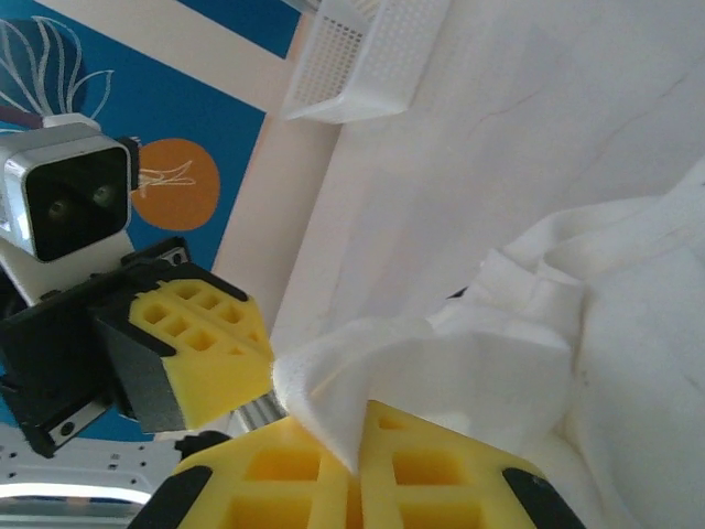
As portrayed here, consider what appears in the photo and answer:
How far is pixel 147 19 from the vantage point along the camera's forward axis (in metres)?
0.714

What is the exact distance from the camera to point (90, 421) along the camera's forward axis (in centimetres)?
19.0

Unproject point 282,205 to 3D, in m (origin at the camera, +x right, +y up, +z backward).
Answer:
(-0.131, 0.114, -0.836)

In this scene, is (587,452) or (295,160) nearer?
(587,452)

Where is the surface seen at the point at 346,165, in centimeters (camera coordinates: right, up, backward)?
(-0.7, 16.7, -73.1)

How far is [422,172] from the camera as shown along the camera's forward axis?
513 mm

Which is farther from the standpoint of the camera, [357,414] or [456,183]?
[456,183]

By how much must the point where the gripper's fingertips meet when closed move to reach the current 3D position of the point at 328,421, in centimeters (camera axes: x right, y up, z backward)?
(-0.5, 0.7, 2.1)

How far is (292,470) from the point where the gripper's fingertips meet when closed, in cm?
2.4

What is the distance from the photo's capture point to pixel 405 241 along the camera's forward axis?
0.497 meters

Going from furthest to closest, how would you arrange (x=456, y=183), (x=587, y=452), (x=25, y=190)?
(x=456, y=183) → (x=587, y=452) → (x=25, y=190)

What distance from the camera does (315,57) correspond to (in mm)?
803

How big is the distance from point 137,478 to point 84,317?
35.9 centimetres

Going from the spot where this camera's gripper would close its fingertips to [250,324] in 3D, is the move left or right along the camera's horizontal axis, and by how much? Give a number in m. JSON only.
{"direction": "left", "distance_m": 0.043}

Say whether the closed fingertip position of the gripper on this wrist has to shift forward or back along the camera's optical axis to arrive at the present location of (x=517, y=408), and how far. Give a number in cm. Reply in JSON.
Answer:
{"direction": "forward", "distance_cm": 6.9}

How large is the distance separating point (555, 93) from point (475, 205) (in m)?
0.116

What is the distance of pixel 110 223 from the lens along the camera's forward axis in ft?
0.609

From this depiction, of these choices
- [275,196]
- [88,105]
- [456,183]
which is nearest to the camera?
[456,183]

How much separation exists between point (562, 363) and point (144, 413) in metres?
0.172

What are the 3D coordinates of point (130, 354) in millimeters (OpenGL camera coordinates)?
(-83, -34, -162)

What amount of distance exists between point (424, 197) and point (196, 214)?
0.456 metres

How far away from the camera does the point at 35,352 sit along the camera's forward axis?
162mm

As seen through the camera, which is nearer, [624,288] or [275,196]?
[624,288]

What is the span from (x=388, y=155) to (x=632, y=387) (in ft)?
1.603

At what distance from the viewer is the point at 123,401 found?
0.631ft

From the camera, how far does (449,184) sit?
459 millimetres

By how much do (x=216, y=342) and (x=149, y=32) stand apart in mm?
747
